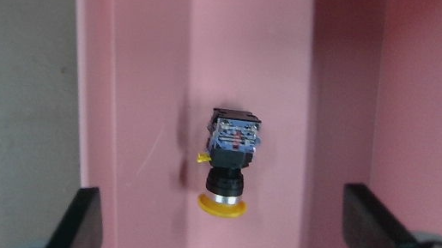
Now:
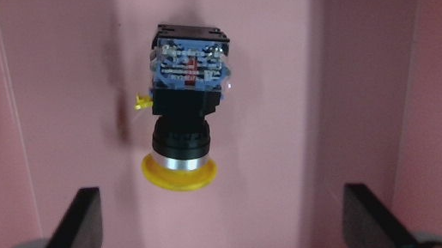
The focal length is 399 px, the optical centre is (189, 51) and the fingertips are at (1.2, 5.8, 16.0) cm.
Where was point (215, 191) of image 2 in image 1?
[243, 223]
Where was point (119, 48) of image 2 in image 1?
[188, 122]
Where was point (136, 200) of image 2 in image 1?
[186, 228]
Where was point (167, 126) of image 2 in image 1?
[218, 174]
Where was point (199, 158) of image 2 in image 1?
[237, 196]
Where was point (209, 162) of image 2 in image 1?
[241, 201]
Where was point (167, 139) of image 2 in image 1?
[218, 182]
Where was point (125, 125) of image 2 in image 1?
[185, 175]
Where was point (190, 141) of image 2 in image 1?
[233, 184]
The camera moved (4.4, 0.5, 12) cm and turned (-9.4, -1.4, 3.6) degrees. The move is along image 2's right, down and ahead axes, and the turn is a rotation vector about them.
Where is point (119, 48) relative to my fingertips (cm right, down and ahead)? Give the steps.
In image 1: (188, 122)
Lens distortion: small
With the camera's turn undone = (188, 122) rotated by (9.4, 1.4, -3.6) degrees = (200, 55)
Shift in x = 200 − 119 = 81 px
Pixels from centre = 200 − 189 = 11 px
Depth = (focal length × move right − pixels from centre × move ahead) ÷ shift = (399 × 4.4 − 11 × 12) ÷ 81 = (1755.6 − 132) ÷ 81 = 1623.6 ÷ 81 = 20.0 cm
Right of the camera = (x − centre x) × depth ÷ focal length = (119 − 189) × 20.0 ÷ 399 = -3.5 cm
Down from the camera = (y − centre y) × depth ÷ focal length = (48 − 51) × 20.0 ÷ 399 = -0.2 cm
From the fingertips = (right, down, depth) − fingertips = (-3.5, -0.2, 20.0) − (1.2, 5.8, 16.0) = (-4.7, -6.0, 4.0) cm
Would closing now pinch that exact spot? no
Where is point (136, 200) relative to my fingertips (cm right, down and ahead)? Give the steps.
In image 1: (186, 228)
Lens distortion: small
With the camera's turn undone = (186, 228) rotated by (9.4, 1.4, -3.6) degrees = (204, 154)
Shift in x = 204 − 136 = 68 px
Pixels from centre = 204 − 189 = 15 px
Depth = (focal length × move right − pixels from centre × move ahead) ÷ shift = (399 × 4.4 − 15 × 12) ÷ 68 = (1755.6 − 180) ÷ 68 = 1575.6 ÷ 68 = 23.2 cm
Right of the camera = (x − centre x) × depth ÷ focal length = (136 − 189) × 23.2 ÷ 399 = -3.1 cm
Down from the camera = (y − centre y) × depth ÷ focal length = (200 − 51) × 23.2 ÷ 399 = 8.7 cm
From the fingertips = (right, down, depth) − fingertips = (-3.1, 8.7, 23.2) − (1.2, 5.8, 16.0) = (-4.3, 2.9, 7.2) cm
Would closing now pinch that exact spot? no
